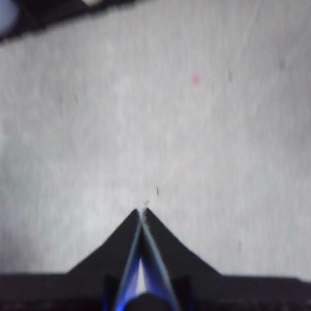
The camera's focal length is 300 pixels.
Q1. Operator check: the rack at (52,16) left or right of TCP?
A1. left

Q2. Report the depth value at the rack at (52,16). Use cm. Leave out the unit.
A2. 41.1

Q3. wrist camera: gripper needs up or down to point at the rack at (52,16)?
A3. up

